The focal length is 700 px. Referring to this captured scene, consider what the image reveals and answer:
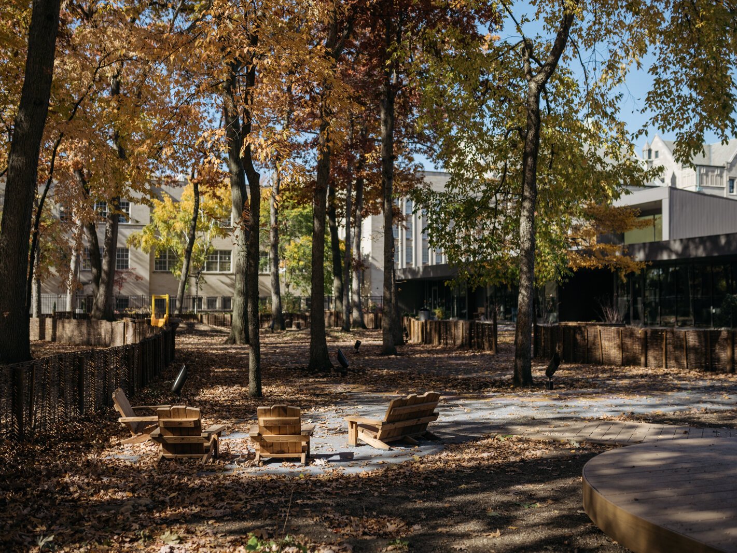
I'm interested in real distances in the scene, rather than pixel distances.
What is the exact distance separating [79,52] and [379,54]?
10349mm

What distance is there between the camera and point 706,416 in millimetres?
12031

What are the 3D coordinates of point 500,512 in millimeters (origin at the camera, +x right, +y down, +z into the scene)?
(1286, 2294, 6854)

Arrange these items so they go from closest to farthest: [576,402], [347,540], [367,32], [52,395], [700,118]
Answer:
1. [347,540]
2. [52,395]
3. [576,402]
4. [700,118]
5. [367,32]

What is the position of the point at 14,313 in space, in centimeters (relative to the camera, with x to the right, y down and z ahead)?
(-731, 75, 1439)

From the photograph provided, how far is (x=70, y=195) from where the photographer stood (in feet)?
87.8

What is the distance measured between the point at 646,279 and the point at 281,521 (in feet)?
116

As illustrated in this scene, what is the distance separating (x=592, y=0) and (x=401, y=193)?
2246 centimetres

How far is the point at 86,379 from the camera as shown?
12515 millimetres

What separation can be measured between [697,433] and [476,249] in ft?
36.8

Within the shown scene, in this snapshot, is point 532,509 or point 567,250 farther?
point 567,250

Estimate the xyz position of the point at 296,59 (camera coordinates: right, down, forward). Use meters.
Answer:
(-1.53, -4.58, 14.82)

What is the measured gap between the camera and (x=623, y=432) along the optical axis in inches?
411

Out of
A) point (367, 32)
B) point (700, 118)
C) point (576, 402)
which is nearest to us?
point (576, 402)

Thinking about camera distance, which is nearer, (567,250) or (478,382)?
(478,382)

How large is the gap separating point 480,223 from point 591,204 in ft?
34.7

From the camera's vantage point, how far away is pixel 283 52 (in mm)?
14895

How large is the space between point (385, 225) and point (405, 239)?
170ft

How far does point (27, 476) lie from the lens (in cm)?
816

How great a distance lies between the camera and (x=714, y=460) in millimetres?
6651

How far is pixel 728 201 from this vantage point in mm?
42318

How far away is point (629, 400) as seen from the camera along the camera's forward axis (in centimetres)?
1396

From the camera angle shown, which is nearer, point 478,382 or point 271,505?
point 271,505
